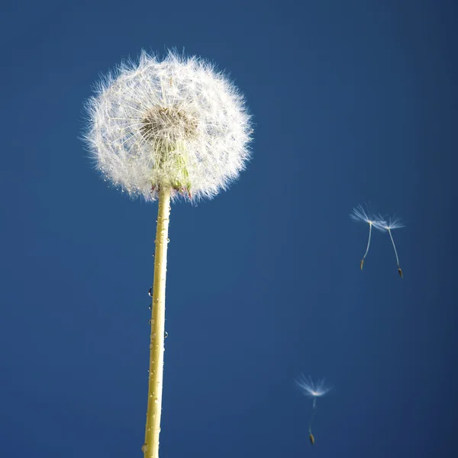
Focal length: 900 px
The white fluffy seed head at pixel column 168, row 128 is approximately 4 centimetres in width.
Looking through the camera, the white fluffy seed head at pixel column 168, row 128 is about 23 centimetres away.
